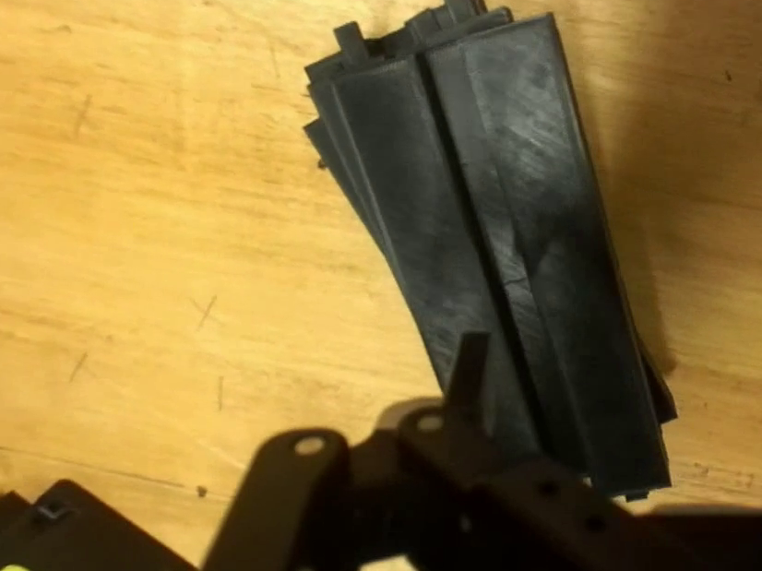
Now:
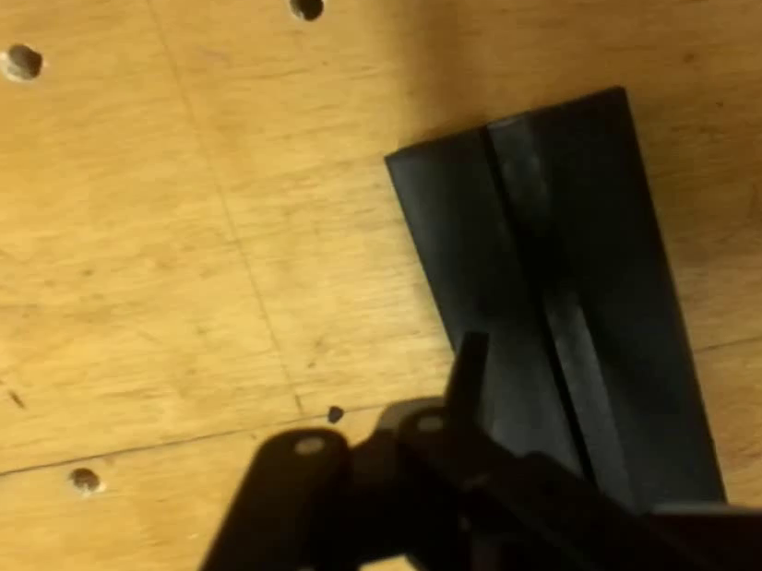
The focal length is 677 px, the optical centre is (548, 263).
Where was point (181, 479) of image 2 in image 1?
out of view
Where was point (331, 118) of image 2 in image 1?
out of view
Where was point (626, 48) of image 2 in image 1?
out of view
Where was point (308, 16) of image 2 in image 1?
out of view
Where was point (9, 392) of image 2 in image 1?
out of view
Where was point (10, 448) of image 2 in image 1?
out of view
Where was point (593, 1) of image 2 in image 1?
out of view
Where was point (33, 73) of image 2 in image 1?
out of view
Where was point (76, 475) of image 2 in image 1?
out of view
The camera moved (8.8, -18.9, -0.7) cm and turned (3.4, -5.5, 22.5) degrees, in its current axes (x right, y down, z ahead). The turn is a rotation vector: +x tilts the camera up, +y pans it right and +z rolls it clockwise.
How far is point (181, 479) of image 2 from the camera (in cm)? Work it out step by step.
Match in image 1: out of view, so can't triangulate
Depth ≈ 22.0 cm
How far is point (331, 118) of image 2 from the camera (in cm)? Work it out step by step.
Match in image 1: out of view, so can't triangulate
Depth ≈ 18.0 cm
